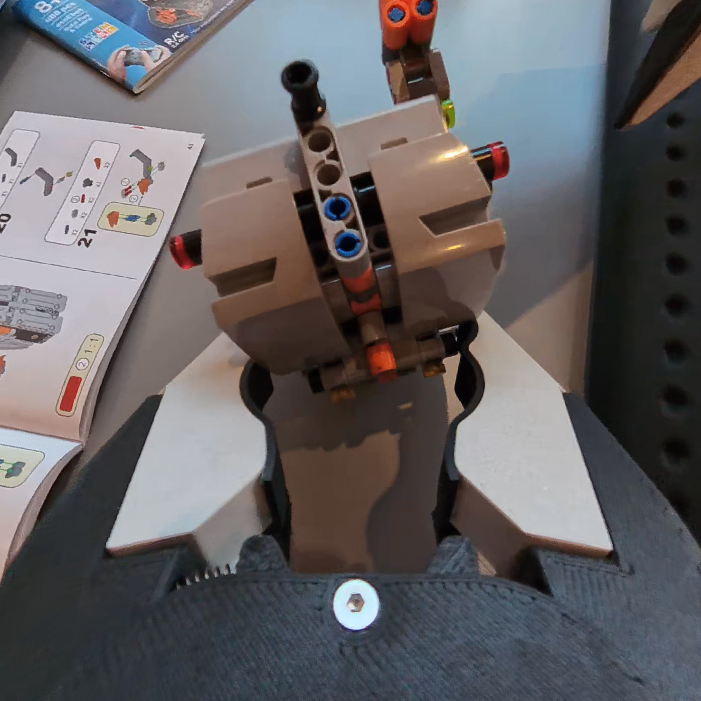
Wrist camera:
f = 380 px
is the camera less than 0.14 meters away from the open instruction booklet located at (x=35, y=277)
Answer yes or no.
no
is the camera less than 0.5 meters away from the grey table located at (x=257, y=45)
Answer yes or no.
yes
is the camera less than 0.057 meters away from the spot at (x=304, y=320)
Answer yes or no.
no
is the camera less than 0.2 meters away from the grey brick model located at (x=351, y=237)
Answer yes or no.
yes
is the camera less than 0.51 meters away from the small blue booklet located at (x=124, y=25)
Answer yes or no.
yes
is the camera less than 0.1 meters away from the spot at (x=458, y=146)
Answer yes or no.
yes
